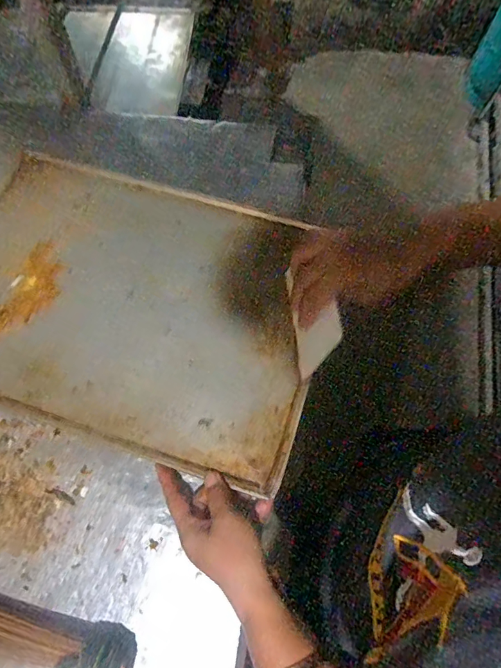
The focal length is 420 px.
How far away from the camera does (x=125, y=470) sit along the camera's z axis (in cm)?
41.3

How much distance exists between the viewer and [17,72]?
0.586 meters

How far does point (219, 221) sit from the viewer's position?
534 millimetres

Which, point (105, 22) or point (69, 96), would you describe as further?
point (105, 22)

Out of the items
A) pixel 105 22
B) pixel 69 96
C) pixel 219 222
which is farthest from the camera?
pixel 105 22

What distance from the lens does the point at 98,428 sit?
0.417 metres

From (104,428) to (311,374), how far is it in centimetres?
22.1

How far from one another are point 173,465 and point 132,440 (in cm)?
5.0

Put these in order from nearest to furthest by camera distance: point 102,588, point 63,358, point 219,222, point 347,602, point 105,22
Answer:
point 347,602
point 102,588
point 63,358
point 219,222
point 105,22

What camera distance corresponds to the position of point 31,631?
33.8cm

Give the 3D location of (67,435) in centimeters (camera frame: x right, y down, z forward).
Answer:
(-19.1, 10.6, 41.9)

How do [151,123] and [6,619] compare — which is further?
[151,123]

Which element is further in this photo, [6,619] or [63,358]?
[63,358]

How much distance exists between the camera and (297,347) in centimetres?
45.0

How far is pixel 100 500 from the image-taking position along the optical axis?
15.90 inches

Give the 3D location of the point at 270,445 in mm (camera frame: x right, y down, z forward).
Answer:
(19, 114, 416)

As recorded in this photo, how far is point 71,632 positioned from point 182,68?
88.1 centimetres

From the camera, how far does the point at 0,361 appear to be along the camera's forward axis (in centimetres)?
45.5

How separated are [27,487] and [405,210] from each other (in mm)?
466

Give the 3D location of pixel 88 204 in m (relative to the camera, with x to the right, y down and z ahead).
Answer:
(-0.209, -0.164, 0.543)

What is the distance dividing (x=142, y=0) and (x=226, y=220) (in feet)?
3.507

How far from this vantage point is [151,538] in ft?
1.284

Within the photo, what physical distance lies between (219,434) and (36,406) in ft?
0.650
